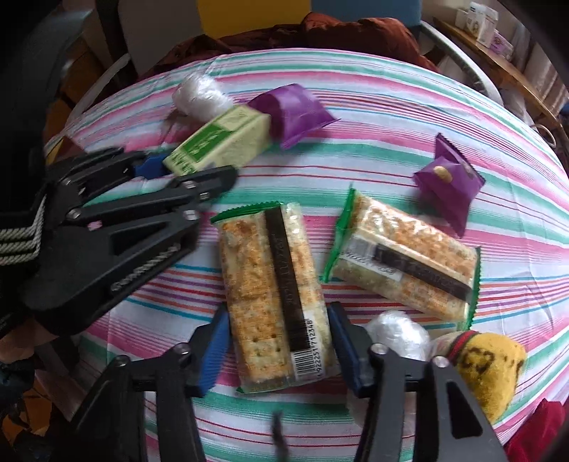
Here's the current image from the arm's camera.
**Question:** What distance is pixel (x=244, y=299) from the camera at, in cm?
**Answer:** 10.9 centimetres

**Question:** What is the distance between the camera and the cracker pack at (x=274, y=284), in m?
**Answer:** 0.111 metres

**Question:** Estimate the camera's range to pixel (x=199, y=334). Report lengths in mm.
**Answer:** 86 millimetres

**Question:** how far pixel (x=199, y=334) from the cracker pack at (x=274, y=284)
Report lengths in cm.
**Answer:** 4.5 centimetres

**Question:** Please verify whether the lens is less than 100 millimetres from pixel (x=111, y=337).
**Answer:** no

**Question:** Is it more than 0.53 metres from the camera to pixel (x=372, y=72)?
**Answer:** no

